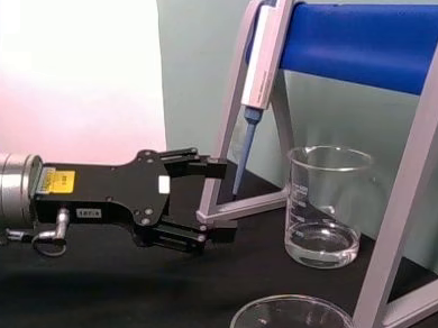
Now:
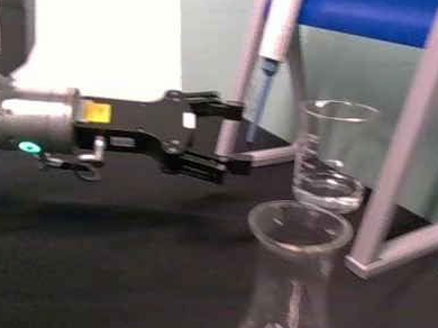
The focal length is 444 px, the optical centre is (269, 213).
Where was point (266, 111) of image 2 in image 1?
[251, 159]
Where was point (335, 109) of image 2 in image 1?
[325, 156]
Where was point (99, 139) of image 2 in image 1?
[62, 213]
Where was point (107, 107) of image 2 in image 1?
[71, 174]
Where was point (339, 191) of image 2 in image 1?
[334, 242]
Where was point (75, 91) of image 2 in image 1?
[35, 159]
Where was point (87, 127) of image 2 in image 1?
[48, 199]
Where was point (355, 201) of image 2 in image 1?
[351, 252]
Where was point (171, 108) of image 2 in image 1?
[144, 171]
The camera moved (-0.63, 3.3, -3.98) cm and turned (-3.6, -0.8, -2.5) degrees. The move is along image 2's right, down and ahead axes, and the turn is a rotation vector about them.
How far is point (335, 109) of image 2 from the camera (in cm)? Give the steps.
Match in image 1: (325, 156)
Lens distortion: small
Without the rotation = (325, 156) rotated by (3.6, 0.8, 2.5) degrees = (335, 130)
Disparity in y = 130 − 109 = 21 px
Pixels from centre = 130 − 213 = -83 px
Depth = (focal length × move down − pixels from centre × move ahead) / disparity = (444 × 3.3 − (-83) × (-3.98)) / 21 = (1465.2 − 330.34) / 21 = 1134.86 / 21 = 54.0 cm
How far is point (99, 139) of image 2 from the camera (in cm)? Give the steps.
Match in image 1: (62, 213)
Lens distortion: small
Without the rotation = (62, 213) rotated by (3.6, 0.8, 2.5) degrees = (70, 176)
Disparity in y = 176 − 139 = 37 px
Pixels from centre = 176 − 213 = -37 px
Depth = (focal length × move down − pixels from centre × move ahead) / disparity = (444 × 3.3 − (-37) × (-3.98)) / 37 = (1465.2 − 147.26) / 37 = 1317.94 / 37 = 35.6 cm
